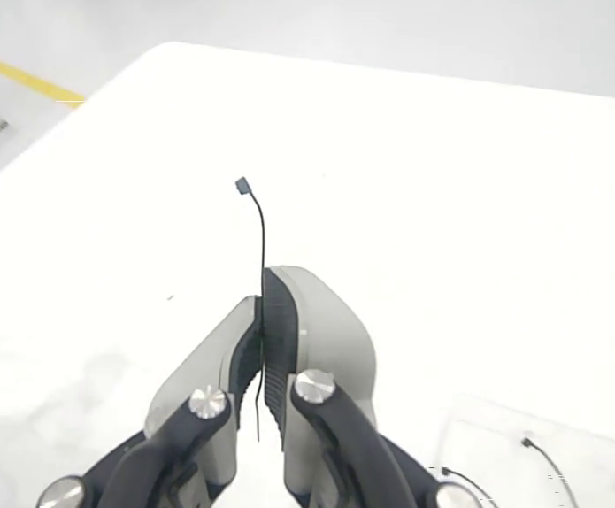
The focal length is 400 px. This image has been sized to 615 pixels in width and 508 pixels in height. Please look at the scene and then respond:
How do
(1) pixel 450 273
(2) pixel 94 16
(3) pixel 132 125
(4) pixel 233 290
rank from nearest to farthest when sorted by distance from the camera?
(1) pixel 450 273
(4) pixel 233 290
(3) pixel 132 125
(2) pixel 94 16

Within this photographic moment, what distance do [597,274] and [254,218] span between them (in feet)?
0.942

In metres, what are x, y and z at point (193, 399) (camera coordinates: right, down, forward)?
(-0.024, 0.030, 0.076)

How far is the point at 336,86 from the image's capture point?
528mm

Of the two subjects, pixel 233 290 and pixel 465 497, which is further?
pixel 233 290

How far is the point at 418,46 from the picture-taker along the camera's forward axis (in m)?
1.732

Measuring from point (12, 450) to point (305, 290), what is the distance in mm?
368

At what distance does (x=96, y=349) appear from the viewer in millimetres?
353

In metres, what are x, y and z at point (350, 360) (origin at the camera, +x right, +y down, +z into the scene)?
(0.009, 0.024, 0.088)

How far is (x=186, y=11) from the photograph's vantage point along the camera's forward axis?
8.483 ft

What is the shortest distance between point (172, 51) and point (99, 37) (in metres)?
2.622

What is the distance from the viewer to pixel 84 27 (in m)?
2.904

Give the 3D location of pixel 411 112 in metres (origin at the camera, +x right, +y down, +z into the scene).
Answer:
(0.108, -0.149, 0.462)

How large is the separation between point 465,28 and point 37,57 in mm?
2881

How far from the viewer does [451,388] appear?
27.5cm

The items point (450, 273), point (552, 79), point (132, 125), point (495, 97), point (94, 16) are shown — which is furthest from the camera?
point (94, 16)

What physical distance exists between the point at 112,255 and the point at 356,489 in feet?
1.424

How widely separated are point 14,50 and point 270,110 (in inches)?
144.77

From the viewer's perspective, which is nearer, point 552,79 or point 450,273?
point 450,273

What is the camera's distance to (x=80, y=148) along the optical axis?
0.594 m

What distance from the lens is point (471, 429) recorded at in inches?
10.08

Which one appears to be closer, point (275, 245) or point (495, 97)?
point (275, 245)

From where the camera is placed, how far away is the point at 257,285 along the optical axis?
361 millimetres
